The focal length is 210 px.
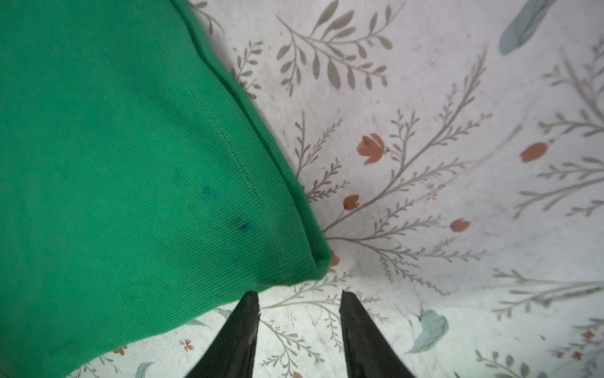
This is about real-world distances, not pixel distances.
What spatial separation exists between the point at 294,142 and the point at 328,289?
0.246 ft

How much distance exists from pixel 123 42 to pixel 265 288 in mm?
138

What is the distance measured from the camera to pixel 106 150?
11.9 cm

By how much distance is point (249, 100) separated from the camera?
0.102m

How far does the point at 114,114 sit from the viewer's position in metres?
0.113

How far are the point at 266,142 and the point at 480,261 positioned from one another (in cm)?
11.0

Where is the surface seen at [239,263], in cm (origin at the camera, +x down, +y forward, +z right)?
(4.1, 11.8, -3.4)

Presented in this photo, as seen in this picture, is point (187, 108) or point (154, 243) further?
point (154, 243)

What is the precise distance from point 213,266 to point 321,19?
12.9 cm

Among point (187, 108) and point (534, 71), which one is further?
point (187, 108)

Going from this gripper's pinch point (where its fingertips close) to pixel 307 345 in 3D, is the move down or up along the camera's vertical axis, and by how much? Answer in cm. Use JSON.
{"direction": "down", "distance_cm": 3.8}

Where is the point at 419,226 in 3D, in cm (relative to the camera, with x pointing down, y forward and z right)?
(1.8, 9.6, 5.4)

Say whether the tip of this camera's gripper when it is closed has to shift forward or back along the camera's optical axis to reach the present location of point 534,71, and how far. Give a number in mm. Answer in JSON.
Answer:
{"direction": "back", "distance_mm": 18}

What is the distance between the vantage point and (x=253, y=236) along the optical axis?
113mm

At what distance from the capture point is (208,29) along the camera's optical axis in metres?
0.100

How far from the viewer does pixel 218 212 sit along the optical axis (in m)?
0.115

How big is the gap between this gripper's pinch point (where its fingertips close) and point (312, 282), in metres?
0.022

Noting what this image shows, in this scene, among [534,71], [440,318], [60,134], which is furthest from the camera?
[60,134]

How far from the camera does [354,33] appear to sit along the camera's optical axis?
0.285ft

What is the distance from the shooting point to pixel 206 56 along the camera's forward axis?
10.0 cm

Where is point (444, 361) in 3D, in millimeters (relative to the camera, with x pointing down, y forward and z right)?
(84, 106, 73)

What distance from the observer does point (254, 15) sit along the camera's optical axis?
9.4 centimetres

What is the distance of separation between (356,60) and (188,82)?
0.261ft

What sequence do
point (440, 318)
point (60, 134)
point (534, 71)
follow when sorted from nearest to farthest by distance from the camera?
1. point (534, 71)
2. point (440, 318)
3. point (60, 134)

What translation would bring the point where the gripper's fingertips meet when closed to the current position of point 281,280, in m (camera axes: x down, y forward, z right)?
(-0.003, 0.017, -0.009)

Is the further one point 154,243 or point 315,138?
point 154,243
